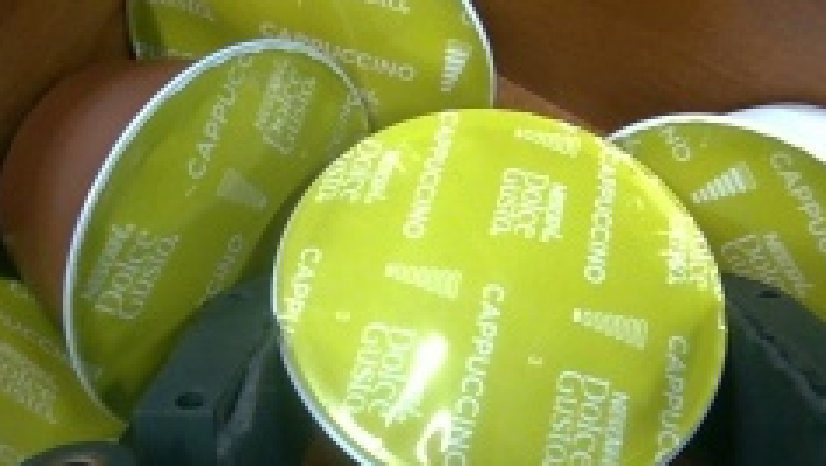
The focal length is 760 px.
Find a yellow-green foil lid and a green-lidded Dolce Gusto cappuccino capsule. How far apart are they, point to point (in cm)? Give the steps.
Yellow-green foil lid: at (803, 236), depth: about 8.4 cm
Green-lidded Dolce Gusto cappuccino capsule: at (498, 285), depth: about 7.8 cm
Gap in the image plane: about 3.5 cm
Depth gap = 8.4 - 7.8 = 0.6 cm
Distance = sqrt(gap in the image plane^2 + depth gap^2) = sqrt(3.5^2 + 0.6^2) = 3.6 cm
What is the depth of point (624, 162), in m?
0.086
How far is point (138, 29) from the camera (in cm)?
10.8
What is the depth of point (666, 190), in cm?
8.5
